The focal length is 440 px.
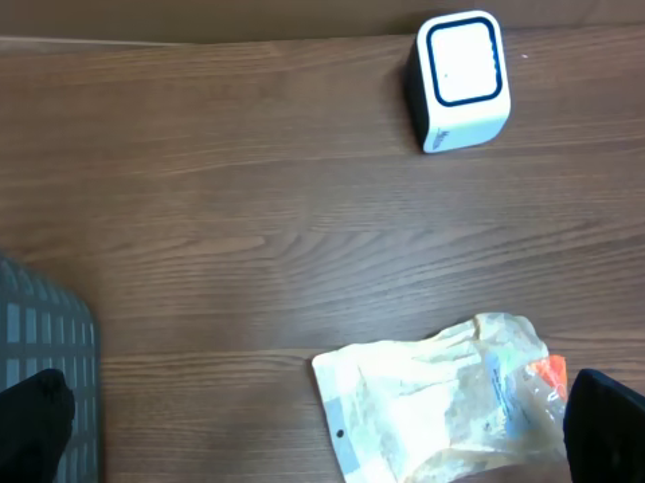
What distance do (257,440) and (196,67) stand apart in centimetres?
43.7

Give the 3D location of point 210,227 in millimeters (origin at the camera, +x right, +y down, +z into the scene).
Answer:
(-126, -16, 483)

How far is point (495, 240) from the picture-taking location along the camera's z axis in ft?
1.628

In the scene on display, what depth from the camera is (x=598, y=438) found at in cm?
8.6

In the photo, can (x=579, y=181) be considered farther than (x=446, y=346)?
Yes

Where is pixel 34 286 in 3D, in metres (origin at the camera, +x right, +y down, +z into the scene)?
(-0.223, 0.035, 0.322)

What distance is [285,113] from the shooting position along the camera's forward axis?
1.713ft

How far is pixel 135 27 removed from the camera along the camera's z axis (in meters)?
0.550

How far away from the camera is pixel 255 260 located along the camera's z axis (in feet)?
1.565

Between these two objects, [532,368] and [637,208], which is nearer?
[532,368]

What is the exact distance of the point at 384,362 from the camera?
0.435 metres

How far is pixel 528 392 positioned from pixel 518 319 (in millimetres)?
68

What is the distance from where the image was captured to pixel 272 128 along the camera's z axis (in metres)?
0.516

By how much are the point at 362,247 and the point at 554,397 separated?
234 millimetres

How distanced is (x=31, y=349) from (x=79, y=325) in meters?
0.095

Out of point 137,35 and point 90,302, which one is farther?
point 137,35

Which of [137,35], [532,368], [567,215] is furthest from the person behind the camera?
[137,35]

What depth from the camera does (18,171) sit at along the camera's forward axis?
48.9 centimetres

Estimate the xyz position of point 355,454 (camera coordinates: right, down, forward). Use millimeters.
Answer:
(31, 203, 416)

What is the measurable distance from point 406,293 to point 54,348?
338mm

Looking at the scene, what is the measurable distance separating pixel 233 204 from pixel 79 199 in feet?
0.584

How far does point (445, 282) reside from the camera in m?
0.482

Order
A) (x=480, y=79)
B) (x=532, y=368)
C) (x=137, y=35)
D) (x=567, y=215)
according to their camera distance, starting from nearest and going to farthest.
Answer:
(x=532, y=368) < (x=480, y=79) < (x=567, y=215) < (x=137, y=35)
